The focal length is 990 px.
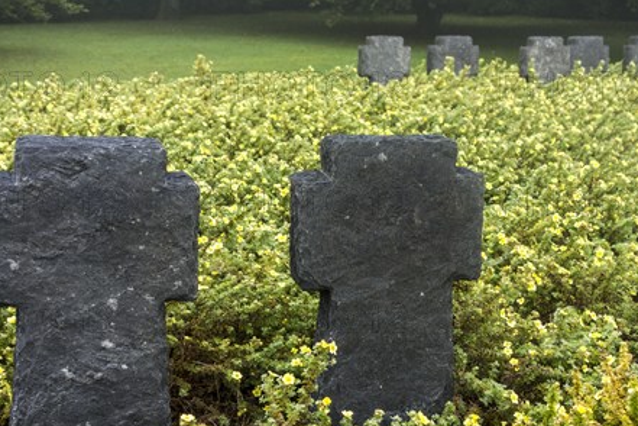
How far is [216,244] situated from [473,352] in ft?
4.11

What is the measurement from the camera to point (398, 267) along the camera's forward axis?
145 inches

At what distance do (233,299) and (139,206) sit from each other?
43.4 inches

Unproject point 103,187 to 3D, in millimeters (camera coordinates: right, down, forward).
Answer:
(-721, -84, 3330)

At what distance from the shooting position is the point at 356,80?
38.8 feet

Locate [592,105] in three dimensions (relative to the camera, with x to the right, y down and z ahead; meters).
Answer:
(2.87, -1.13, 10.29)

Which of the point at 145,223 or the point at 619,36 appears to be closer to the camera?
the point at 145,223

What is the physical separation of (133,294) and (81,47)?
20670 millimetres

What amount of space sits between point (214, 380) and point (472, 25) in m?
27.3

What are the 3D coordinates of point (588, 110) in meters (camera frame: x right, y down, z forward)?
(2.72, -1.03, 9.93)

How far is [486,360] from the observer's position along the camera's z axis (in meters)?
4.18

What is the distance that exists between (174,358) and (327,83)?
7.68 meters

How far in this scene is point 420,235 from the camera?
12.1 ft

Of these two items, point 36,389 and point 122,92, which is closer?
point 36,389

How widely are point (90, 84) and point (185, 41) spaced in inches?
543

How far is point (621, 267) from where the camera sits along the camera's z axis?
4.92 m

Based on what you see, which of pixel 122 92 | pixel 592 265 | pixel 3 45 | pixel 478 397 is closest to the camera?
pixel 478 397

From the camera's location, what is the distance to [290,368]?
12.9 ft

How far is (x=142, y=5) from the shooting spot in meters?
32.0

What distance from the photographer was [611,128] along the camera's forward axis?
29.0ft

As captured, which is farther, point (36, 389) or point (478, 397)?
point (478, 397)

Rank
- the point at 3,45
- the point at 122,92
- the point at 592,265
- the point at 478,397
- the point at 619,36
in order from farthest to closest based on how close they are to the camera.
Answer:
1. the point at 619,36
2. the point at 3,45
3. the point at 122,92
4. the point at 592,265
5. the point at 478,397

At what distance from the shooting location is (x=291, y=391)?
3.36 m
